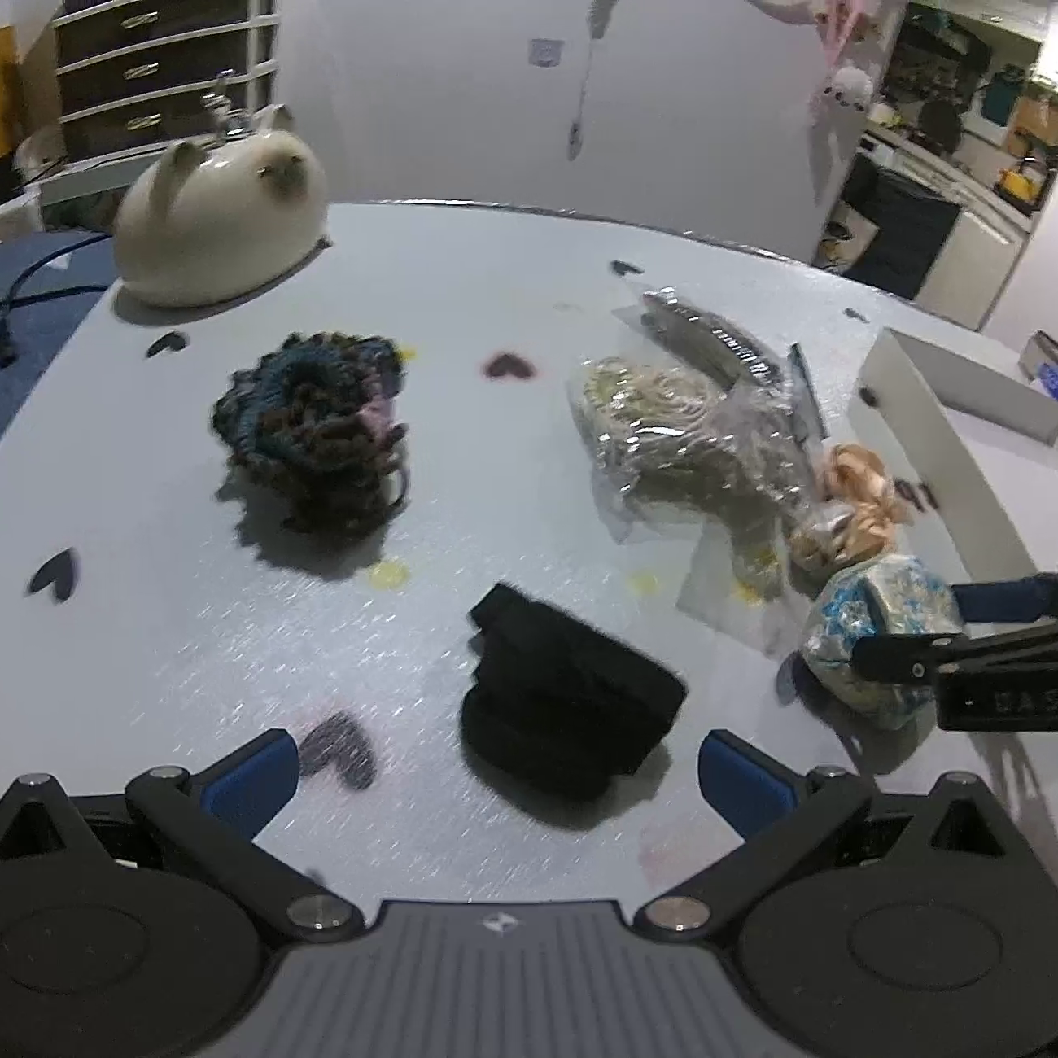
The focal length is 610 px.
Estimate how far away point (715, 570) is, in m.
0.273
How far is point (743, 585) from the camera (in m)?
0.271
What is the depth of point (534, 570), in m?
0.260
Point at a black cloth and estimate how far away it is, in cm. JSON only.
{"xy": [570, 704], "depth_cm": 19.0}
